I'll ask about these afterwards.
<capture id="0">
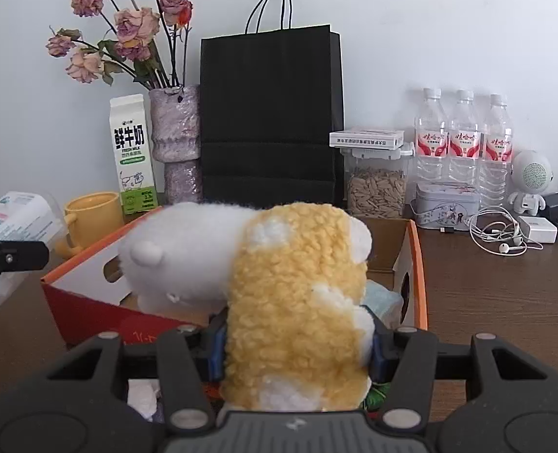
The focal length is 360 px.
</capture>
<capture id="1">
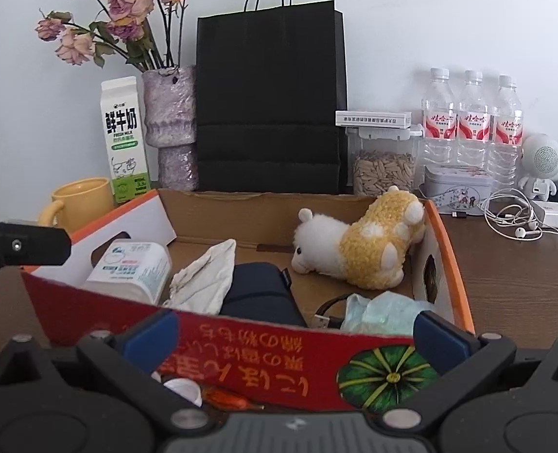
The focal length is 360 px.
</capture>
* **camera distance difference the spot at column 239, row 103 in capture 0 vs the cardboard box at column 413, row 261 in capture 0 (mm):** 308
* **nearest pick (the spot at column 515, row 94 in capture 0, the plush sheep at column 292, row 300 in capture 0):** plush sheep at column 292, row 300 in capture 0
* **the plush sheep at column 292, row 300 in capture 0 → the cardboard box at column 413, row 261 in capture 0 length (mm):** 228
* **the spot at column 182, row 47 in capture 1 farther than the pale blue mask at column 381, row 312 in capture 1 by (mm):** 468
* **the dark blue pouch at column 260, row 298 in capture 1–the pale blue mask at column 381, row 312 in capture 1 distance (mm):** 100
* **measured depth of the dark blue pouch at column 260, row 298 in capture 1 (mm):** 272
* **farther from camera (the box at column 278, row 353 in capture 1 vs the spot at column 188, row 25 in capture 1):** spot at column 188, row 25 in capture 1
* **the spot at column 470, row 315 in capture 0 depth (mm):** 326
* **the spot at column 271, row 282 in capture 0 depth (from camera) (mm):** 115
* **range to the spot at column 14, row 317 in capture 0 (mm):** 347
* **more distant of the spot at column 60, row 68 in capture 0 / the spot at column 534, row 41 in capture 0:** spot at column 60, row 68 in capture 0
